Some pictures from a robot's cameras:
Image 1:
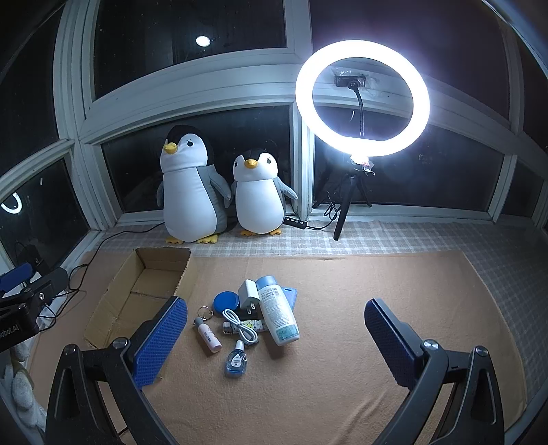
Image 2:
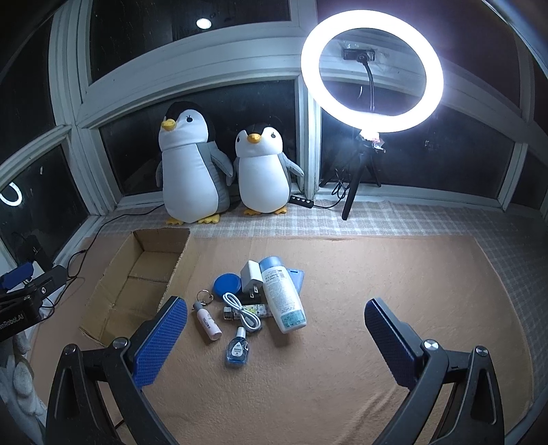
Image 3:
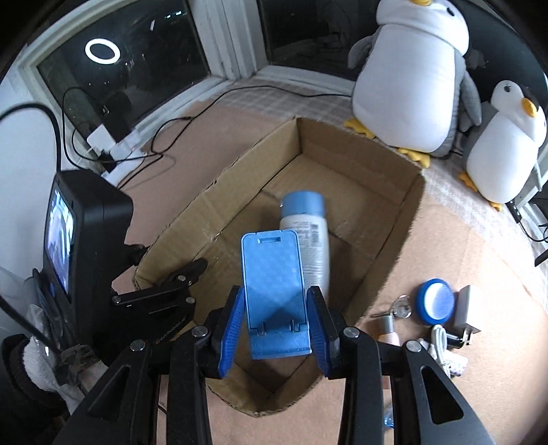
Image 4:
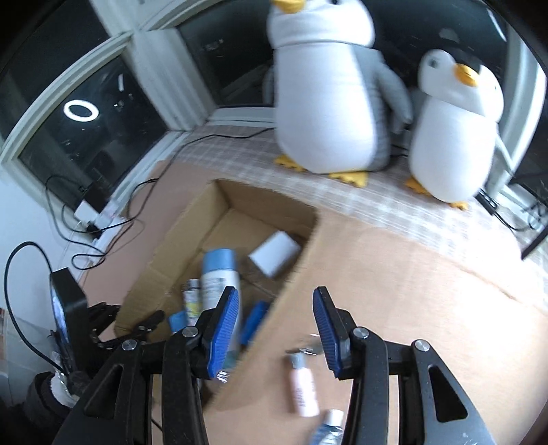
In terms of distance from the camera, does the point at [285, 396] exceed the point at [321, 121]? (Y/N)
N
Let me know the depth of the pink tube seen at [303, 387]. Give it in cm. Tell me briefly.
Close to 16.6 centimeters.
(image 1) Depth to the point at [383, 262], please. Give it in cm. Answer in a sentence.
That's 44.4 centimeters.
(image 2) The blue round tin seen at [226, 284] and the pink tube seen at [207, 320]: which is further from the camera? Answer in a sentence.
That would be the blue round tin.
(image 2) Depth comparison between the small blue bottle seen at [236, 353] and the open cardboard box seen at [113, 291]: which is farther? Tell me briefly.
the open cardboard box
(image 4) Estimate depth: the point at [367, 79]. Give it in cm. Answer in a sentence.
The point at [367, 79] sits about 17.1 centimeters away.
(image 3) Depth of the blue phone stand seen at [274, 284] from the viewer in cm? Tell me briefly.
Maybe 11.7 centimeters.
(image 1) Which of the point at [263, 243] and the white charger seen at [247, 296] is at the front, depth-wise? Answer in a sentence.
That would be the white charger seen at [247, 296].
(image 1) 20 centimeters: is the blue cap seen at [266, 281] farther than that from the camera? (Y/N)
Y
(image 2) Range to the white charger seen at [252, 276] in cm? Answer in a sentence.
The depth is 32.8 centimeters.
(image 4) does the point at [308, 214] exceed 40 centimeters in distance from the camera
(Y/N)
N
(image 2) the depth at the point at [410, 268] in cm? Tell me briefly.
About 35.8 centimeters.
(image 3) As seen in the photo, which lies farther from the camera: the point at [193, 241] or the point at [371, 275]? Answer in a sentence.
The point at [193, 241] sits farther back.
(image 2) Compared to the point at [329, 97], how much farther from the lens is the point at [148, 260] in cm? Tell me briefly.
8.3 centimeters, approximately.
